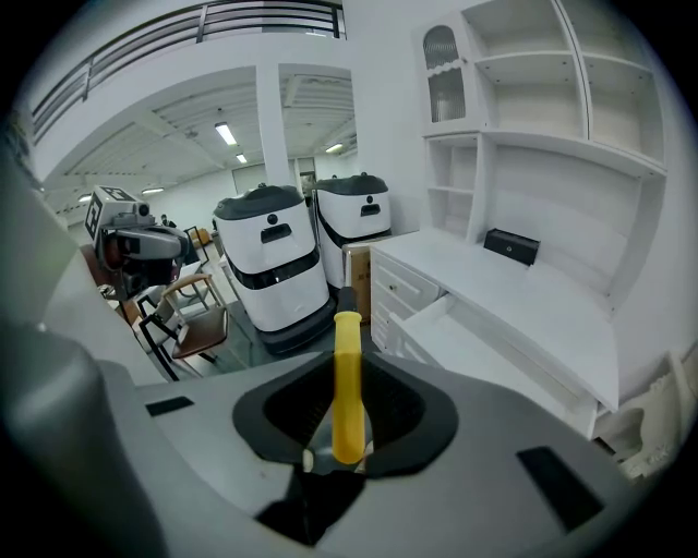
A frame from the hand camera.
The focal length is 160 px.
[INFO] the point at <304, 252> observed depth: 0.905 m
[INFO] distance from the point at <225, 351> to the yellow handle near <347, 381>: 1.489 m
[INFO] farther from camera (the point at <384, 213> vs the yellow handle near <347, 381>): The point at <384, 213>
[INFO] lens-to-point at <225, 351> distance: 1.060 m
